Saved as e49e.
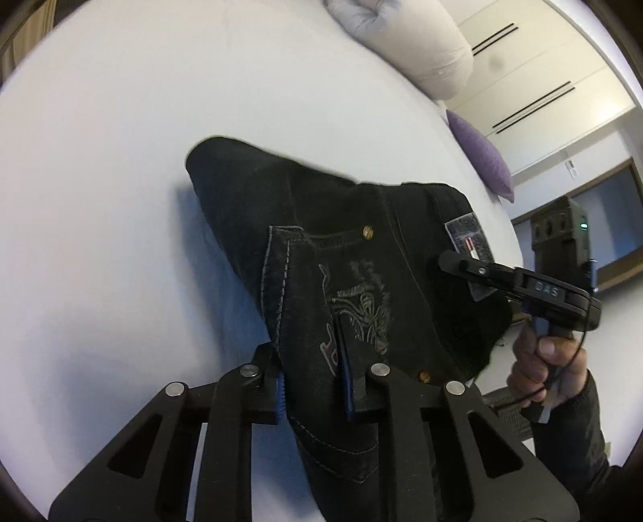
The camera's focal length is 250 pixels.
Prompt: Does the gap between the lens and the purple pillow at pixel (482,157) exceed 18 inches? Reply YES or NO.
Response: YES

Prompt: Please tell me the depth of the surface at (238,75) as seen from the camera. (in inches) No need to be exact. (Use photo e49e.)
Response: 9 inches

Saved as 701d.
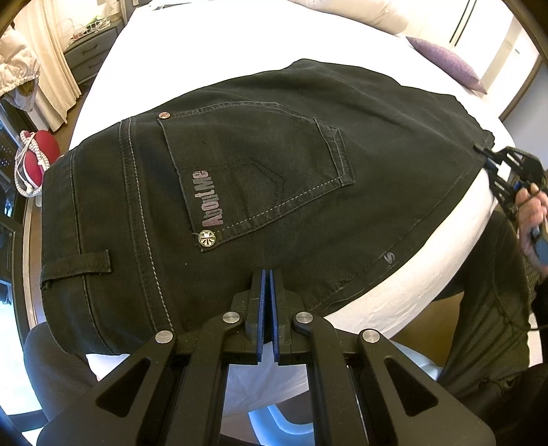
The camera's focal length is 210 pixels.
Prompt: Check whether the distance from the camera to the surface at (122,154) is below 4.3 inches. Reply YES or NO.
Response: NO

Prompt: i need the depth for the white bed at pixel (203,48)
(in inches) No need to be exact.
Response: 11 inches

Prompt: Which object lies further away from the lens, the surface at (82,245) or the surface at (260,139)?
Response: the surface at (260,139)

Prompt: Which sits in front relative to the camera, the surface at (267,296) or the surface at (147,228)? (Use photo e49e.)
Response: the surface at (267,296)

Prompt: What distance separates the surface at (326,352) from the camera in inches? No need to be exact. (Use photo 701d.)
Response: 2 inches

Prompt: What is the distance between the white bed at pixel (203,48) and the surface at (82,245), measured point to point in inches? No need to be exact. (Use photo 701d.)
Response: 15 inches

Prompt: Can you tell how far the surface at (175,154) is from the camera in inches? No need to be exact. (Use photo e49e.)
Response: 6 inches

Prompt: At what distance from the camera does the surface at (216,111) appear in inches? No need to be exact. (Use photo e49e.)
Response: 8 inches

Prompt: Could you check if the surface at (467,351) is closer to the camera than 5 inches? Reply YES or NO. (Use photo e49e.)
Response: NO

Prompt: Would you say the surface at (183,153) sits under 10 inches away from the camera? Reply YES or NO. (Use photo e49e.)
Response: YES

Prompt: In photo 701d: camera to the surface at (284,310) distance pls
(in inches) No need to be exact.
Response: 3 inches

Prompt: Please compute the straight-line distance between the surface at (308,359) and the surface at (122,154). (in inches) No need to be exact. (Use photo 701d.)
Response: 8 inches

